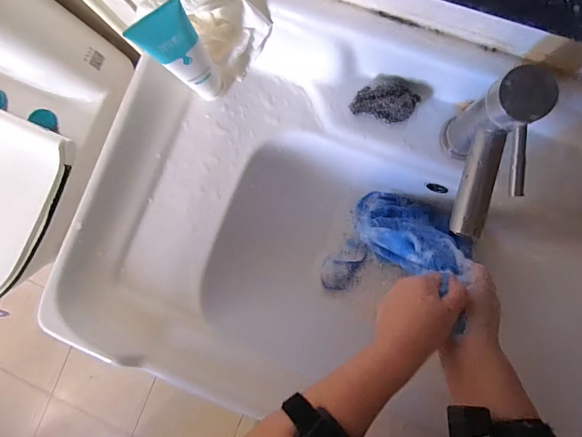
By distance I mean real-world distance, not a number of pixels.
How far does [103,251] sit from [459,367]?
0.43 metres

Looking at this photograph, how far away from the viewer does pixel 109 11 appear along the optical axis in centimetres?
60.5

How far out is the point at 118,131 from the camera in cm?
47.7

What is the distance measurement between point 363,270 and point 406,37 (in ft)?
1.06

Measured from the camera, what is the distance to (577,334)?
1.493 ft

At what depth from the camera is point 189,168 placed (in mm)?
503

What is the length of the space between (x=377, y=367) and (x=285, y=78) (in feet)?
1.17

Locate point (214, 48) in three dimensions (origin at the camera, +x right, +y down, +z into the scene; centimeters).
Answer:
(-9.0, -20.2, 44.6)

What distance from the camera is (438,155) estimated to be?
1.469 ft

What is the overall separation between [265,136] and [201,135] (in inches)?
3.33

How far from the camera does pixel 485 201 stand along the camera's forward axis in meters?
0.34

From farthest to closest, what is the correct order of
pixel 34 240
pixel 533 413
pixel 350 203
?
pixel 34 240 > pixel 350 203 > pixel 533 413

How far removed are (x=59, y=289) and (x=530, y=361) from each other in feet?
2.01

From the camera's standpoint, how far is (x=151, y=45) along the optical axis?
14.50 inches

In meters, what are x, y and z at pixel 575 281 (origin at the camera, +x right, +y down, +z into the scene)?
(0.361, 0.079, 0.461)

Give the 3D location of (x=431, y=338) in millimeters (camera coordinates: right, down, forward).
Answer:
(133, 112, 352)

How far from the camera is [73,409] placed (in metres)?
1.35

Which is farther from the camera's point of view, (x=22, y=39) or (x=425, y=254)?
(x=22, y=39)

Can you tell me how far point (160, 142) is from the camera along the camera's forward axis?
19.76 inches

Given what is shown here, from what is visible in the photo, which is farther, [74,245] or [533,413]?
[74,245]

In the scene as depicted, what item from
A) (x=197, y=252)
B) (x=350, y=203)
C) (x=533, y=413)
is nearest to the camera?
(x=533, y=413)

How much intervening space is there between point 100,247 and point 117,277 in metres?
0.04
